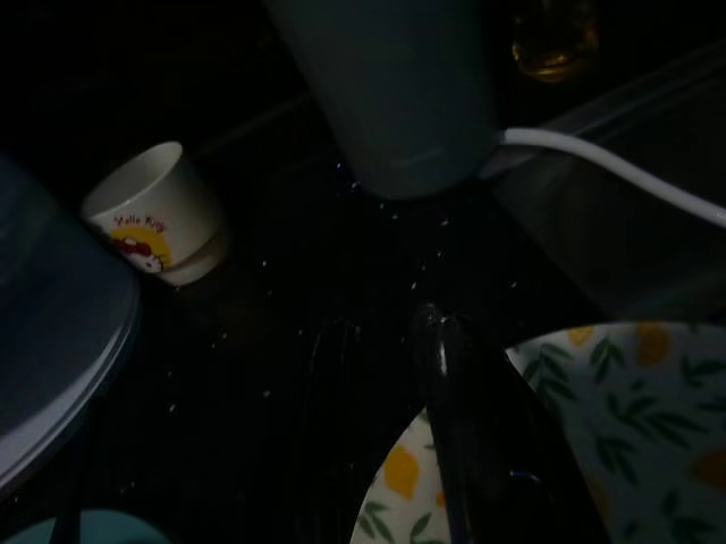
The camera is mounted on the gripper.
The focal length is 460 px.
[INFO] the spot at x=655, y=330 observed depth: 15 cm
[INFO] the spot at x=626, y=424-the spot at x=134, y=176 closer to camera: The spot at x=626, y=424
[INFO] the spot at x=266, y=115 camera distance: 38 cm
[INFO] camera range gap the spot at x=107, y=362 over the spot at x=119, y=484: 7 cm
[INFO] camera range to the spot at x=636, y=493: 13 cm
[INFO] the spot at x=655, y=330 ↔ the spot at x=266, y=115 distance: 33 cm
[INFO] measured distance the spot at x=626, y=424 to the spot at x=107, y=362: 30 cm
